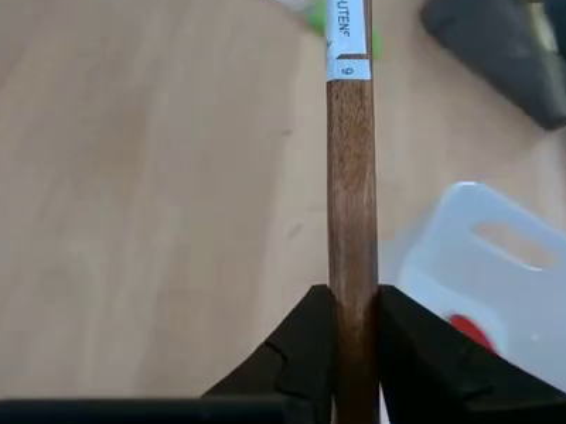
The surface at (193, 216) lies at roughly 23.1 centimeters from the camera.
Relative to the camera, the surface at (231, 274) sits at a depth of 22.8 centimeters.
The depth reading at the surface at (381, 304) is 9.3 centimeters.
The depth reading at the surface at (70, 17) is 24.5 centimeters.
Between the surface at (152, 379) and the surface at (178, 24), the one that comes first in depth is the surface at (152, 379).
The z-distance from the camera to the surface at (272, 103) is 28.2 centimeters.
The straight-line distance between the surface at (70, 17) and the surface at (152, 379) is 18.6 centimeters.
